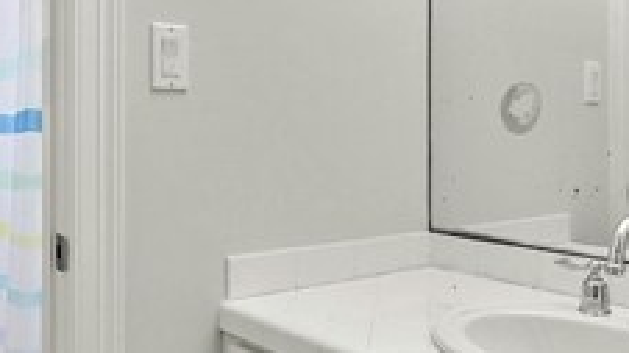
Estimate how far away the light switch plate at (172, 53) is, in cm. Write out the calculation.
Edge pixels: (169, 22), (169, 92)
Real size ≈ 11.6 cm
Size in pixels = 92 - 22 = 70 px
Focal length ≈ 780 px
Depth = focal length × real size / size in pixels = 780 × 11.6 / 70 = 129.3 cm
